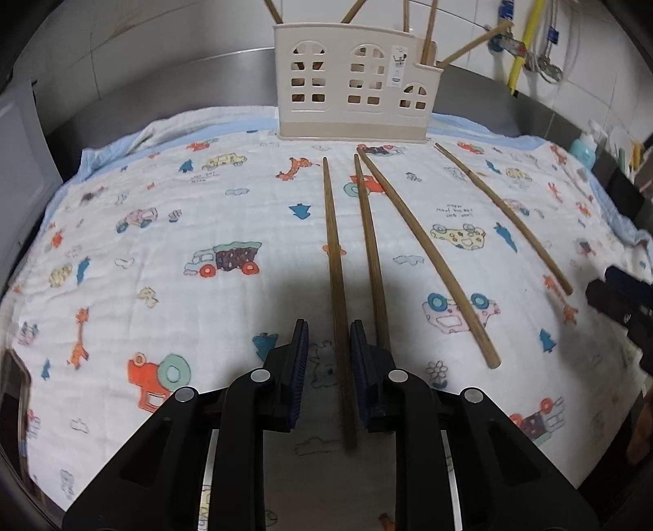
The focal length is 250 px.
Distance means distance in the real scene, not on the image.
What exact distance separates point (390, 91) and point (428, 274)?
21.4 centimetres

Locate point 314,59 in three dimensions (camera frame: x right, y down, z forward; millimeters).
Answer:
(-15, -210, 195)

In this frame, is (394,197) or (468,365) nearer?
(468,365)

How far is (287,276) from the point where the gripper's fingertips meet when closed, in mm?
42

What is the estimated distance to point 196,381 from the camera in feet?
0.35

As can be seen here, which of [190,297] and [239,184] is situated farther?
[239,184]

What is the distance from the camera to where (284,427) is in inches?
2.41

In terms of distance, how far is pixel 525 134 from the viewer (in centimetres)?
40.3

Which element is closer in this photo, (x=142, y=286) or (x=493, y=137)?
(x=142, y=286)

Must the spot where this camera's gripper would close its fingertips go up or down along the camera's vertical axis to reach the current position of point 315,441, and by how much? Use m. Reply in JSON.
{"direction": "down", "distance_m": 0.046}

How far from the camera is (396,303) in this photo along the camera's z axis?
141 millimetres

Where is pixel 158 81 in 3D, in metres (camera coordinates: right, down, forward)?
(-0.252, -0.270, 0.231)

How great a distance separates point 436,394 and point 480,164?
309 mm

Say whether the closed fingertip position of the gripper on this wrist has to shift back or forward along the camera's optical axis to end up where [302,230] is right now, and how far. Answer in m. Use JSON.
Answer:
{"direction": "forward", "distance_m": 0.044}

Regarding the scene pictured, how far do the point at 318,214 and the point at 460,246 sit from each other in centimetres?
11.2

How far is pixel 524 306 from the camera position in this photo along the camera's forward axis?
14.0cm

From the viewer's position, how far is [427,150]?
0.27m

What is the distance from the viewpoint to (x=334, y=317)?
135 millimetres

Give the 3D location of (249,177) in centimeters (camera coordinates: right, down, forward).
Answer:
(-7.4, -8.1, 21.6)

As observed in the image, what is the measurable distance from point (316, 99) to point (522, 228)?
0.836 ft

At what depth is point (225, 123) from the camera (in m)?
0.29

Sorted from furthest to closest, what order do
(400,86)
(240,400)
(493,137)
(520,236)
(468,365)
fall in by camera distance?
(493,137) → (400,86) → (520,236) → (468,365) → (240,400)

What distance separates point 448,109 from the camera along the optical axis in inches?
14.10

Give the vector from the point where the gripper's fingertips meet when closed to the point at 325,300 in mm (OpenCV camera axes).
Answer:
(-2, -15, 10)

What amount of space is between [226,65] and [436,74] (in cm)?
27.8

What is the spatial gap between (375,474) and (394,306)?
9.3 centimetres

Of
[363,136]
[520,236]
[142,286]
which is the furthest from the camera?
[363,136]
